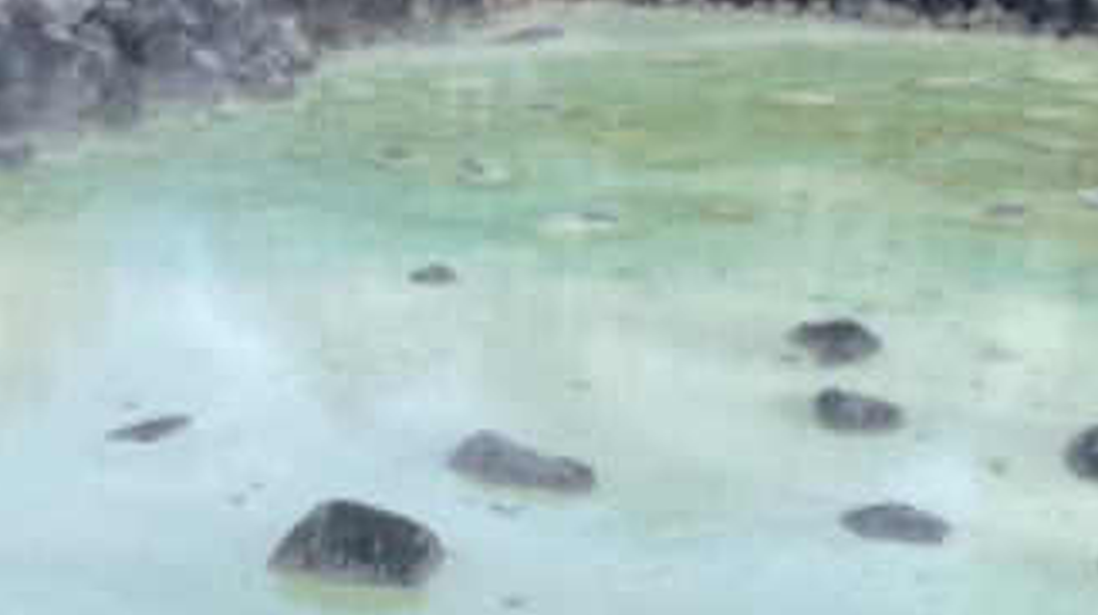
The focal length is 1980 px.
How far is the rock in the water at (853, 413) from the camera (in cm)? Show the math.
Endpoints: (813, 404), (903, 424)
True span ~ 40.5 cm
Apparent span = sqrt((903 - 813)**2 + (424 - 404)**2) = 92 px
Distance from the camera = focal length * true span / apparent span = 1980 * 40.5 / 92 = 871.6 cm
